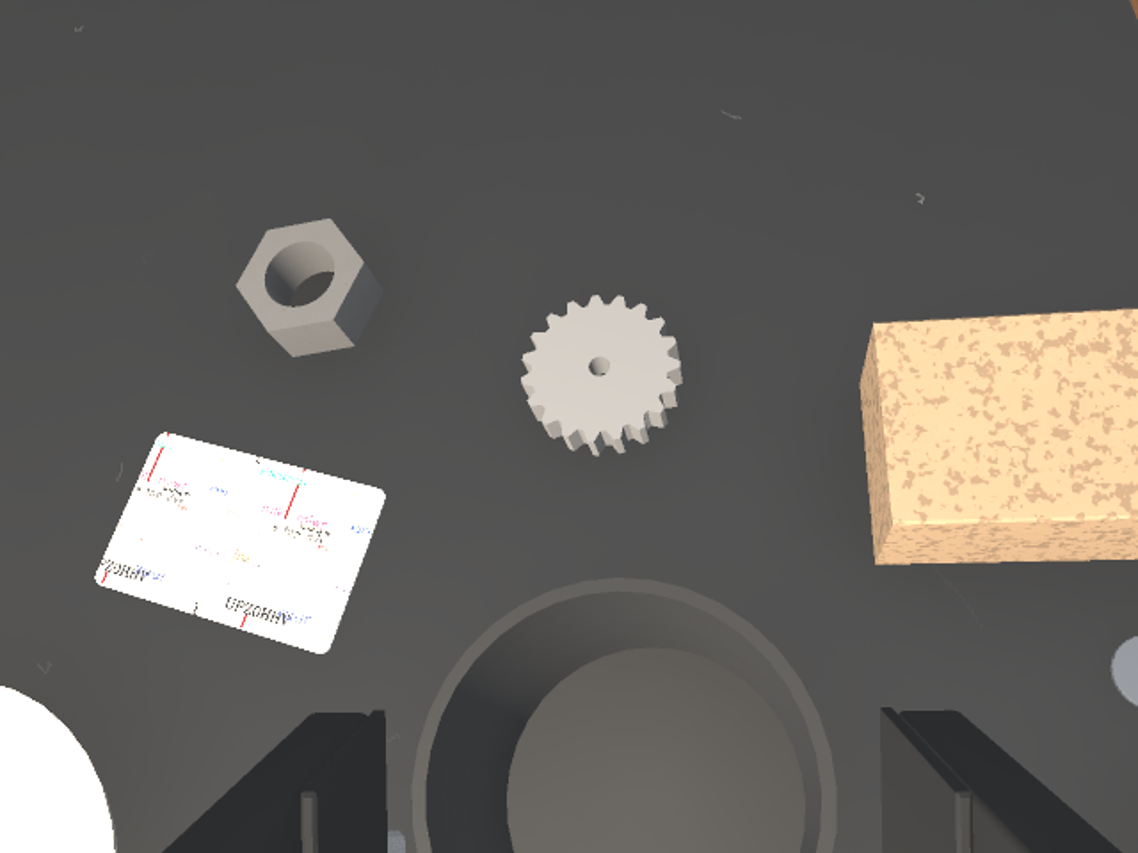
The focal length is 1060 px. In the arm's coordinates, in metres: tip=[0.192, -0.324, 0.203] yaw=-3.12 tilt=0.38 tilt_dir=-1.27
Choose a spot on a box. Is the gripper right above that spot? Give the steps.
Box: pixel (1003, 438)
Spot straight below the gripper: (691, 807)
Error right in the image ≈ 0.085 m
Error up in the image ≈ 0.086 m
Image right, in the arm's axes = (cos(yaw), sin(yaw)) = (cos(-3.12), sin(-3.12)) = (-1.000, -0.022)
Image up, in the arm's axes = (-sin(yaw), cos(yaw)) = (0.022, -1.000)
Move = error right * image right + error up * image up = 0.085 * (-1.000, -0.022) + 0.086 * (0.022, -1.000) = (-0.083, -0.088) m
Target = tip + move = (0.192, -0.324) + (-0.083, -0.088) = (0.109, -0.412) m
Length of the move = sqrt((-0.083)^2 + (-0.088)^2) = 0.121 m
Lined up (within 0.02 m)? 0.121 >= 0.02, so no
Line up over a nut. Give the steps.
Nut: pixel (299, 263)
Spot straight below the gripper: (691, 807)
Error right in the image ≈ -0.126 m
Error up in the image ≈ 0.176 m
Image right, in the arm's axes = (cos(yaw), sin(yaw)) = (cos(-3.12), sin(-3.12)) = (-1.000, -0.022)
Image up, in the arm's axes = (-sin(yaw), cos(yaw)) = (0.022, -1.000)
Move = error right * image right + error up * image up = -0.126 * (-1.000, -0.022) + 0.176 * (0.022, -1.000) = (0.130, -0.173) m
Target = tip + move = (0.192, -0.324) + (0.130, -0.173) = (0.322, -0.497) m
Length of the move = sqrt(0.130^2 + (-0.173)^2) = 0.216 m
Lined up before moving (within 0.02 m)? 0.216 >= 0.02, so no
